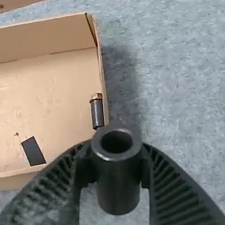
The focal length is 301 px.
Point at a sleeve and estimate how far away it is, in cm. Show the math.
Position in the image: (118, 184)
Edges: (96, 169), (142, 167)
Span in pixels = sqrt((142 - 96)**2 + (169 - 167)**2) = 46 px
Actual span ~ 1.9 cm
Depth = focal length * actual span / span in pixels = 301 * 1.9 / 46 = 12.4 cm
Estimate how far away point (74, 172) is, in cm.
11.0
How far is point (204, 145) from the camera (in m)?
0.344
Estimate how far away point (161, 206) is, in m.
0.096
